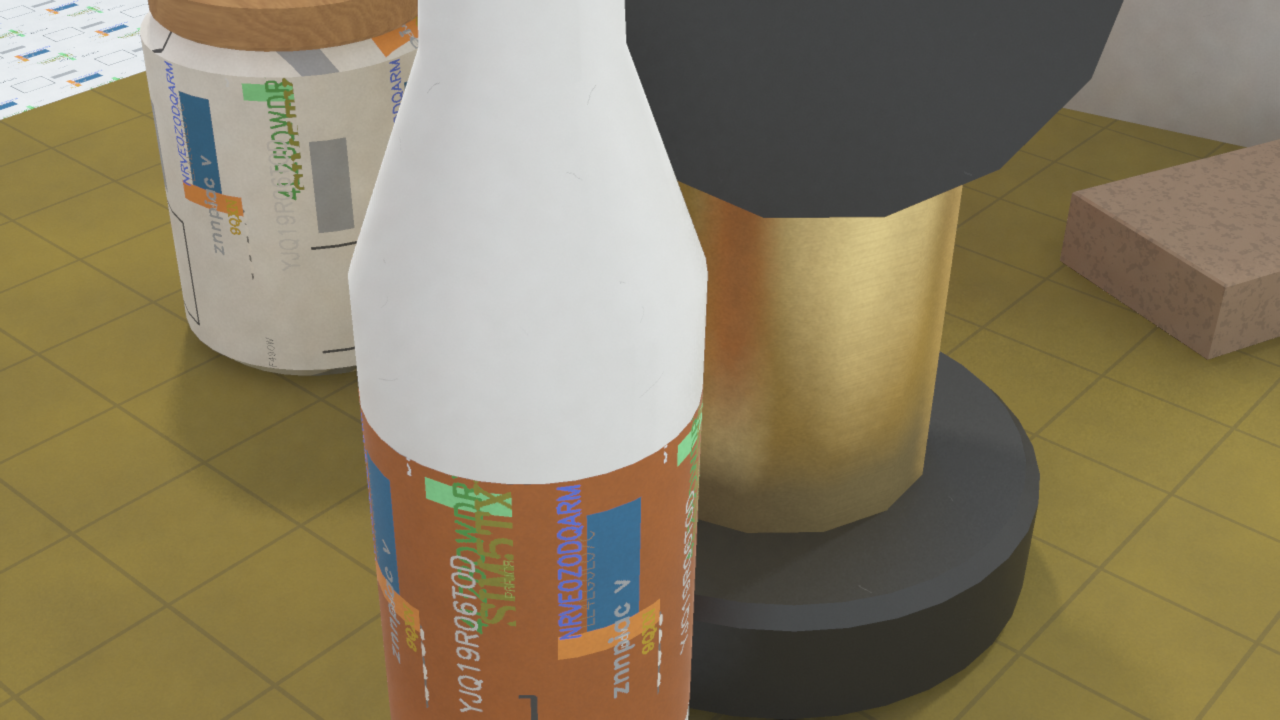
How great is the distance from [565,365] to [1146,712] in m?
0.201

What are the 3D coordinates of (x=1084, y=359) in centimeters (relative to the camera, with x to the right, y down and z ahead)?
(14.0, 0.0, 50.1)

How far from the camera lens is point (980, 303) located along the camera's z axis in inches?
20.82

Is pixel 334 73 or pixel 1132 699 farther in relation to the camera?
pixel 334 73

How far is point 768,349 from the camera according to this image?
343 mm

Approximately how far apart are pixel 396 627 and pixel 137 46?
2991 millimetres

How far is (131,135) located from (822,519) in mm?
377

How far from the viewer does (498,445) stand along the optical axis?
0.250 metres

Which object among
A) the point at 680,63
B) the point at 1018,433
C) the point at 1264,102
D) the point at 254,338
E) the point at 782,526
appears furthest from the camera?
the point at 1264,102

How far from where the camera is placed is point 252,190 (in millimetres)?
446

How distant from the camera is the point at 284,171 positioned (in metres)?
0.442

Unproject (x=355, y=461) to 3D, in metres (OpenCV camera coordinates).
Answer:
(-0.081, 0.029, 0.450)

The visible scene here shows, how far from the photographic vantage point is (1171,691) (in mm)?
378

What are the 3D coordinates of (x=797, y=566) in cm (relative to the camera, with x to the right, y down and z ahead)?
(3.6, 4.7, 36.1)

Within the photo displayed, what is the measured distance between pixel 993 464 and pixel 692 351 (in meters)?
0.157

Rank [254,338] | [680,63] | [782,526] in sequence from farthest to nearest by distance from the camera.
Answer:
[254,338] > [782,526] > [680,63]

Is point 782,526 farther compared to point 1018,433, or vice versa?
point 1018,433

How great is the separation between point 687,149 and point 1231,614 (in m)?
0.203

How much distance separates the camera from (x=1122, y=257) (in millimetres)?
524

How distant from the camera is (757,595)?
35.2 centimetres

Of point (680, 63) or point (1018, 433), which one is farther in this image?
point (1018, 433)

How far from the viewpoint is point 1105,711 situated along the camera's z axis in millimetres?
372

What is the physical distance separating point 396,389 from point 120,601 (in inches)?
7.14
